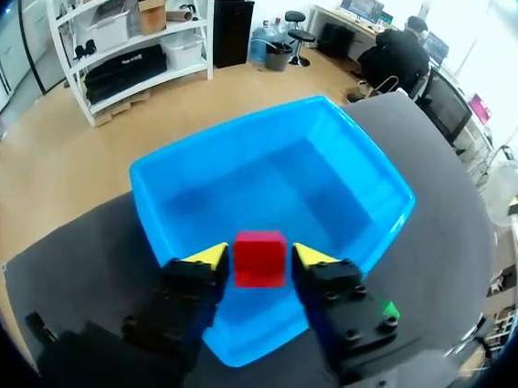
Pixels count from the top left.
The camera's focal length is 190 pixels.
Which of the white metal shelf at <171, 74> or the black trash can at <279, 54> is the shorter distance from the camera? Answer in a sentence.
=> For the white metal shelf at <171, 74> versus the black trash can at <279, 54>, closer to the camera is the white metal shelf.
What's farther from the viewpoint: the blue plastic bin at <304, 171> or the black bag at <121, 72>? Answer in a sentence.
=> Of the blue plastic bin at <304, 171> and the black bag at <121, 72>, the one with the larger depth is the black bag.
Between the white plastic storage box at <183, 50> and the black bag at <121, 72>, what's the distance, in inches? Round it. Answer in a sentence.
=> The vector from the white plastic storage box at <183, 50> to the black bag at <121, 72> has a length of 20 inches.
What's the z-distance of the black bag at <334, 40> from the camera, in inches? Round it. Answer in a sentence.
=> Seen from the camera, the black bag at <334, 40> lies at a depth of 76 inches.
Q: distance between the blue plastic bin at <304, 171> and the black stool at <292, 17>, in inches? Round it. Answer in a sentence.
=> The direct distance between the blue plastic bin at <304, 171> and the black stool at <292, 17> works out to 83 inches.
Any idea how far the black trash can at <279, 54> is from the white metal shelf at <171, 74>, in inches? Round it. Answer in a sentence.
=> The actual distance between the black trash can at <279, 54> and the white metal shelf at <171, 74> is close to 39 inches.
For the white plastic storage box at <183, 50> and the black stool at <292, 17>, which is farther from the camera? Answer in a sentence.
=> Checking the white plastic storage box at <183, 50> against the black stool at <292, 17>, the farther from the camera turns out to be the black stool.
